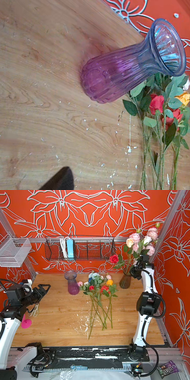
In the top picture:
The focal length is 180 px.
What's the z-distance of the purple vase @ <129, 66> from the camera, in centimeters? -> approx. 32.0 centimeters
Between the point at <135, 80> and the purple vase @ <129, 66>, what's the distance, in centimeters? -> approx. 3.3 centimeters
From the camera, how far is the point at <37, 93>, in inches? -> approx. 15.0 inches
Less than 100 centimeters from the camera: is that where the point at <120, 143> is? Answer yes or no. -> yes
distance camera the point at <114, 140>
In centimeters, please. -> approx. 45.0 centimeters
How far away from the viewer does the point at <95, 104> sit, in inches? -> approx. 17.5 inches
